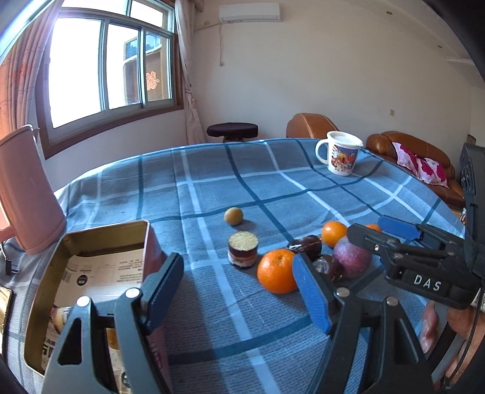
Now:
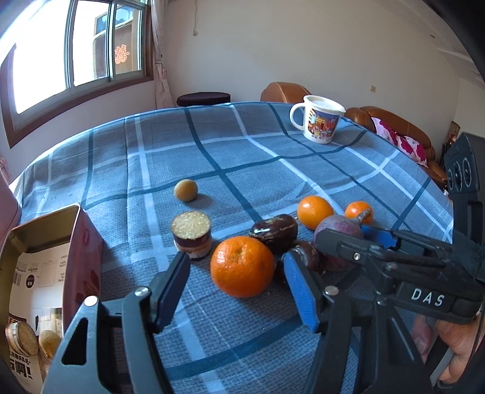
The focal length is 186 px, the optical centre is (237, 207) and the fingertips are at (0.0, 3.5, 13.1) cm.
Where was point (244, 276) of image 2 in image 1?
[283, 277]
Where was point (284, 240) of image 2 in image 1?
[311, 253]
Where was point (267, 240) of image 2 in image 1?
[299, 252]
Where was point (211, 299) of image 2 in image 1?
[257, 296]
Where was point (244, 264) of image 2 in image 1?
[283, 268]
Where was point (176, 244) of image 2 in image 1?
[231, 255]
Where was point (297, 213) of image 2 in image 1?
[322, 235]
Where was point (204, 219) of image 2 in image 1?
[253, 237]
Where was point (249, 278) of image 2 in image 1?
[286, 279]
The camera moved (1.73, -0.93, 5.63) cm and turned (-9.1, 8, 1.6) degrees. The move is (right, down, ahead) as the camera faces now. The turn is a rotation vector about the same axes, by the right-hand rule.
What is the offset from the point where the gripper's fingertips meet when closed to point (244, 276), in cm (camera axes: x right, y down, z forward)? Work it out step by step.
In image 1: (283, 277)
Lens distortion: too large to triangulate
Depth ~ 11.6 cm
Right of the camera ~ 0.5 cm
Down from the camera ~ 4.5 cm
Offset = (right, down, depth) - fingertips = (0.5, 4.5, 11.6) - (0.0, 3.5, 13.1) = (0.5, 1.0, -1.5) cm
Would the fingertips close on that exact spot? yes
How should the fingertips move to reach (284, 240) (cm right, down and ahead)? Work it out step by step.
In image 1: (311, 253)
Lens distortion: too large to triangulate
Depth ~ 14.2 cm
Right of the camera = (x - centre x) * depth / focal length = (284 - 237) * 14.2 / 186 = 3.6 cm
Down from the camera = (y - centre y) * depth / focal length = (240 - 207) * 14.2 / 186 = 2.5 cm
Offset = (right, down, depth) - fingertips = (3.6, 2.5, 14.2) - (0.0, 3.5, 13.1) = (3.6, -1.0, 1.1) cm
Would the fingertips close on that exact spot? maybe
